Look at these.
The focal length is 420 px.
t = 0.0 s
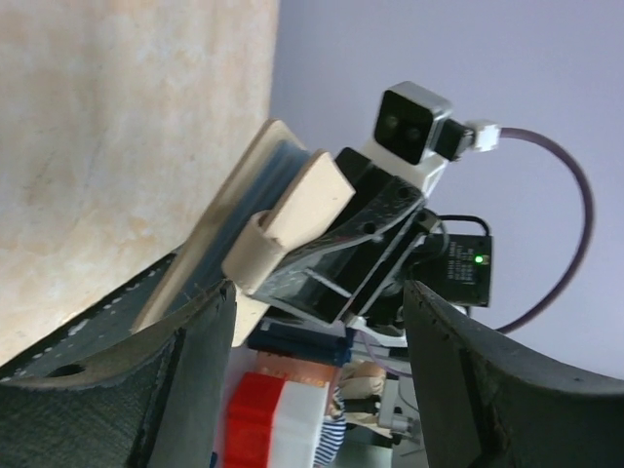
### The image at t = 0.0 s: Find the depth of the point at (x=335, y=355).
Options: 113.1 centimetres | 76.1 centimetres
76.1 centimetres

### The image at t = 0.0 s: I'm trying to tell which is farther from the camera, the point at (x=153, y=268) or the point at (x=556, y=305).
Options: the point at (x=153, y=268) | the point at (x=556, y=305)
the point at (x=556, y=305)

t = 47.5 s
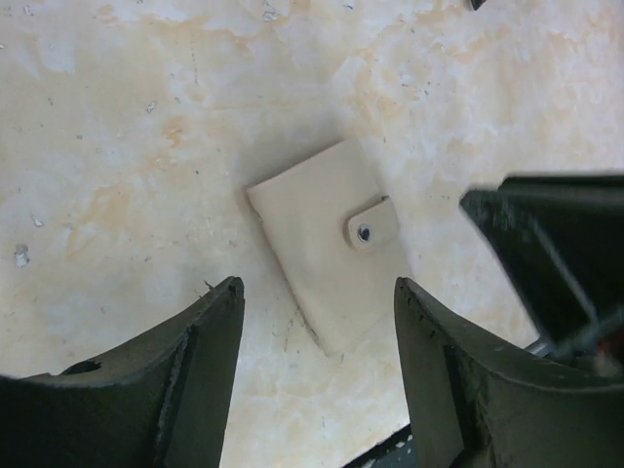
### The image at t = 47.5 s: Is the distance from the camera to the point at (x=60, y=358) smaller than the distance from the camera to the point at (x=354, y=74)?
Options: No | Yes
Yes

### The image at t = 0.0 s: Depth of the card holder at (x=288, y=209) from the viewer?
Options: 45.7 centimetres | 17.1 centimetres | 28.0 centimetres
17.1 centimetres

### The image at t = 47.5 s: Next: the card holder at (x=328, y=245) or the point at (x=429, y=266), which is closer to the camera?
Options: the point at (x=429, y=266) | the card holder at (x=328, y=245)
the card holder at (x=328, y=245)

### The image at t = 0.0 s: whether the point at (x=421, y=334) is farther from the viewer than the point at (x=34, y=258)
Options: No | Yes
No

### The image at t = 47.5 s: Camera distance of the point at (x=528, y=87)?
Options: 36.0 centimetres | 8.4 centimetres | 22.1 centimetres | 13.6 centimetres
36.0 centimetres

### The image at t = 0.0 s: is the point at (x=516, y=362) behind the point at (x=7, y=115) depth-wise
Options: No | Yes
No

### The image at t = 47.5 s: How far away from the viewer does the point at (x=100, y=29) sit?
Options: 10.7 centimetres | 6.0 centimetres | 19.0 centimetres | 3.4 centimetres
19.0 centimetres

